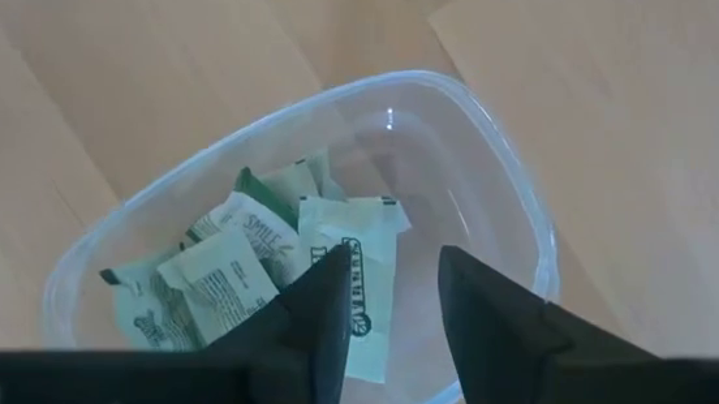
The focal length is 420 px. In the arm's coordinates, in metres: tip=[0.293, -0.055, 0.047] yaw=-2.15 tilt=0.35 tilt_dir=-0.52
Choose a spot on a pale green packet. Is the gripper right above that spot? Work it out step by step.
Pale green packet: pixel (216, 271)
Where the gripper would land: (387, 250)
Error right in the picture ≈ -0.057 m
Error up in the picture ≈ -0.008 m
Picture right, in the arm's axes = (cos(yaw), sin(yaw)) = (cos(-2.15), sin(-2.15)) = (-0.547, -0.837)
Picture up, in the arm's axes = (-sin(yaw), cos(yaw)) = (0.837, -0.547)
Move = error right × picture right + error up × picture up = -0.057 × (-0.547, -0.837) + (-0.008) × (0.837, -0.547) = (0.024, 0.052) m
New position = tip + move = (0.293, -0.055) + (0.024, 0.052) = (0.317, -0.003) m
Length of the move = √(0.024² + 0.052²) = 0.057 m
Lined up (within 0.02 m)? 0.057 ≥ 0.02, so no
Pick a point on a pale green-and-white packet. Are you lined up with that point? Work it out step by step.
Pale green-and-white packet: pixel (361, 222)
Where the gripper would land: (387, 250)
Error right in the picture ≈ -0.009 m
Error up in the picture ≈ 0.010 m
Picture right, in the arm's axes = (cos(yaw), sin(yaw)) = (cos(-2.15), sin(-2.15)) = (-0.547, -0.837)
Picture up, in the arm's axes = (-sin(yaw), cos(yaw)) = (0.837, -0.547)
Move = error right × picture right + error up × picture up = -0.009 × (-0.547, -0.837) + 0.010 × (0.837, -0.547) = (0.013, 0.002) m
New position = tip + move = (0.293, -0.055) + (0.013, 0.002) = (0.306, -0.053) m
Length of the move = √(0.013² + 0.002²) = 0.013 m
Lined up (within 0.02 m)? 0.013 < 0.02, so yes
